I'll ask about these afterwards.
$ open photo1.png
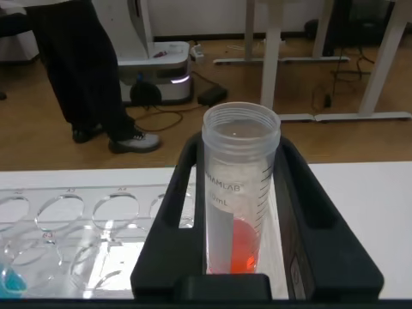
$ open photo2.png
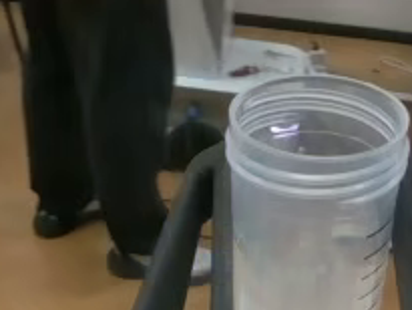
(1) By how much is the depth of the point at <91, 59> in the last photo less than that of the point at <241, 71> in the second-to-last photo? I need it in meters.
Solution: 1.01 m.
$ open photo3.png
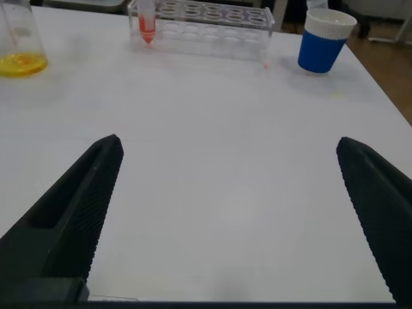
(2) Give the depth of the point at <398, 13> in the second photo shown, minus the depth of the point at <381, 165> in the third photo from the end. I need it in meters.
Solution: 2.78 m.
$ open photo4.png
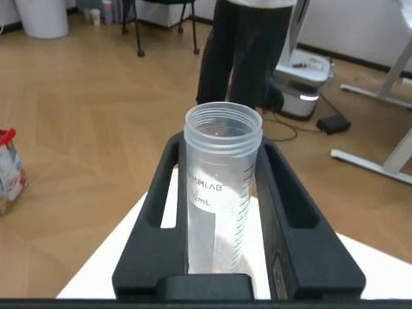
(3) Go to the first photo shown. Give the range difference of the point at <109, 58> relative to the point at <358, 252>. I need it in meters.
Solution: ~1.13 m.
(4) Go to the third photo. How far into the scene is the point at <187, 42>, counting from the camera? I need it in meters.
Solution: ~0.49 m.
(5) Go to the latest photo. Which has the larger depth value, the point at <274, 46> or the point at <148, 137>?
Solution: The point at <148, 137>.
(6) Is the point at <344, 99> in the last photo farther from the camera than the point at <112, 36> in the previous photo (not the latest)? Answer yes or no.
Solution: Yes.
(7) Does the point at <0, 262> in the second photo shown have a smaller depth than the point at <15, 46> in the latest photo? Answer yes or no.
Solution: Yes.
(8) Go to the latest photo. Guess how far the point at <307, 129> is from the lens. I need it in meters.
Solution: ~1.73 m.
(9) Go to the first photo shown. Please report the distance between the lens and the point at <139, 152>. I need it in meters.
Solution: ~1.46 m.
